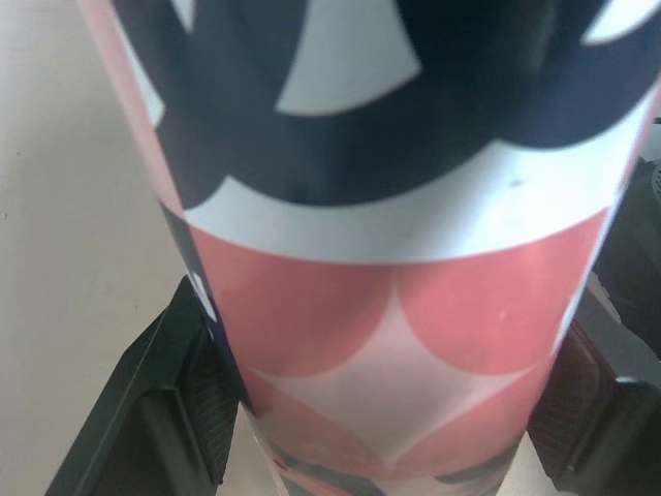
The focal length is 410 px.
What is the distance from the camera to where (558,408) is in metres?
0.064

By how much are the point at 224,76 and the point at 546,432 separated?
0.071 meters

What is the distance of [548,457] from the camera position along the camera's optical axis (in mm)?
66

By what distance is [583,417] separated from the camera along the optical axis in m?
0.060

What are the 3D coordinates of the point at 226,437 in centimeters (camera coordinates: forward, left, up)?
(7.1, 1.9, -3.4)

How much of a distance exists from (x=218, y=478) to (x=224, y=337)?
2.9 centimetres

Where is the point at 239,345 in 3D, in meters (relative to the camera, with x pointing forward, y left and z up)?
(0.058, 0.013, -0.014)

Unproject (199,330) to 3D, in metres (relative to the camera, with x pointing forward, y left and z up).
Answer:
(0.063, 0.021, -0.013)

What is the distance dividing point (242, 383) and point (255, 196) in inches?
1.26

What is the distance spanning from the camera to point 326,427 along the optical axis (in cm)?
5.8

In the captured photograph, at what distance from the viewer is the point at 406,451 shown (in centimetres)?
5.9

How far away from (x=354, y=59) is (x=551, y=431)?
0.065 metres

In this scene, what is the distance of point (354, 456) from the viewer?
0.196 ft

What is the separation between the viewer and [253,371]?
0.194 feet

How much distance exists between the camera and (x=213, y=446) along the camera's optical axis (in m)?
0.066

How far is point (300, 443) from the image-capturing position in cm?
6.2
